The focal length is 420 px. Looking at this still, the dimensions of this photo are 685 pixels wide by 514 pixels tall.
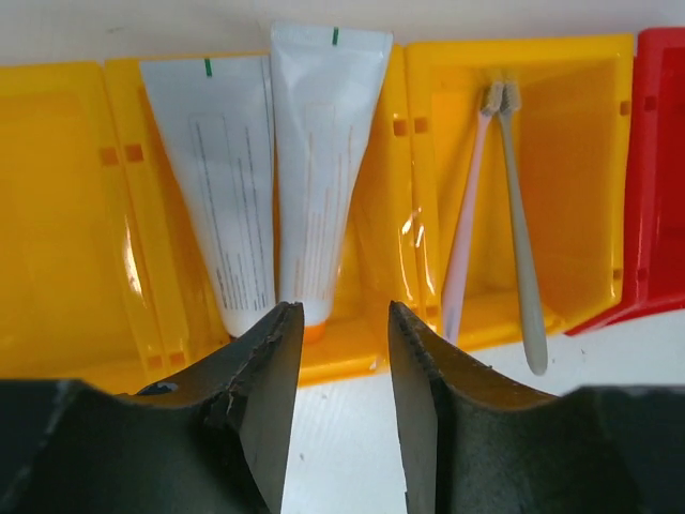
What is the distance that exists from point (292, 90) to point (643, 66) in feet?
0.567

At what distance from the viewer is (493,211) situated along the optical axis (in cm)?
28.2

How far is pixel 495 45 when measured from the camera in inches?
7.40

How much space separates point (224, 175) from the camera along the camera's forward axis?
0.586ft

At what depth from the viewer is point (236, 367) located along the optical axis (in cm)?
8.6

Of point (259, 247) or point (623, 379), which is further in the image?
point (623, 379)

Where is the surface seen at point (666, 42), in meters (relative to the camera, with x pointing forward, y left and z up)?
(0.199, -0.155, 0.105)

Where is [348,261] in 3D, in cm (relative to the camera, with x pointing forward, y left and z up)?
(26.6, -0.3, 0.0)

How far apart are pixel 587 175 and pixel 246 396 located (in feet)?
0.751

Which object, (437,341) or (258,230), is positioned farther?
(258,230)

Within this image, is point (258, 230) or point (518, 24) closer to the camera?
point (258, 230)

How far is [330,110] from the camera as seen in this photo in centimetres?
17.5

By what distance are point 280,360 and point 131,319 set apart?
3.92 inches

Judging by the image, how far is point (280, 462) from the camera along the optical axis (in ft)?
0.362

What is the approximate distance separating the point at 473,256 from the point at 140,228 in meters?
0.208

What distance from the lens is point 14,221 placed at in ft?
0.727

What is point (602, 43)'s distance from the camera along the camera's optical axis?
19.9 centimetres

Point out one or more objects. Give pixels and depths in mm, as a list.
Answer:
- red bin [658,161]: 214 mm
